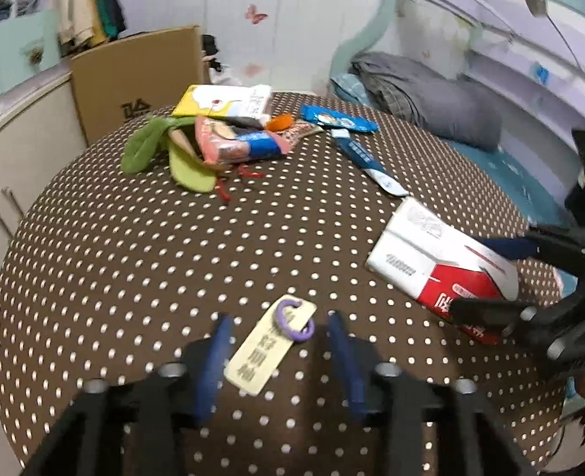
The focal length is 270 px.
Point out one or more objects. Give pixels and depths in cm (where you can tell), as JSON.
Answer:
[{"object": "flat cream tag", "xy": [265, 354], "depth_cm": 11.7}, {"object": "desk", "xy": [112, 266], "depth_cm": 14.0}, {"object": "purple ring", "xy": [294, 319]}, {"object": "grey folded blanket", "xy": [427, 93], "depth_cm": 103.6}, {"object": "yellow-and-white carton", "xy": [224, 102], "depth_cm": 23.8}, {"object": "plain brown cardboard carton", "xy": [138, 76], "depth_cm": 62.3}]

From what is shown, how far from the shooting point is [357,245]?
0.573 ft

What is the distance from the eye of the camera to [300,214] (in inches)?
7.48

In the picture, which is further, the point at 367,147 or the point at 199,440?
the point at 367,147

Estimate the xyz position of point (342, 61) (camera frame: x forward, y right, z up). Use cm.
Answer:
(138.2, 32.7, 111.7)

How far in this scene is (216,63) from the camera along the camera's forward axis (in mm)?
1110

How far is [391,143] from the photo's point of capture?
30.4 cm

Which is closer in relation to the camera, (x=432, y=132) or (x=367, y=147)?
(x=367, y=147)

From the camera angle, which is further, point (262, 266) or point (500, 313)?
point (262, 266)

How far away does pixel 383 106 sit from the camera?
3.804 ft

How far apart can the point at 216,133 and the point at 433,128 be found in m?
1.270

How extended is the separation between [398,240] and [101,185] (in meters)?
0.254

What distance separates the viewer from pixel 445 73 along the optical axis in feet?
5.029

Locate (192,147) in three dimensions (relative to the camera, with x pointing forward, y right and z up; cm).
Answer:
(21.8, -8.9, 8.3)

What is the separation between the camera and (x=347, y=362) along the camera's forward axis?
3.28 inches

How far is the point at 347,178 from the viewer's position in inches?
9.10

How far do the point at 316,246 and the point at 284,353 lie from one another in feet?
0.248

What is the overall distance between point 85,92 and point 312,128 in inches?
33.03
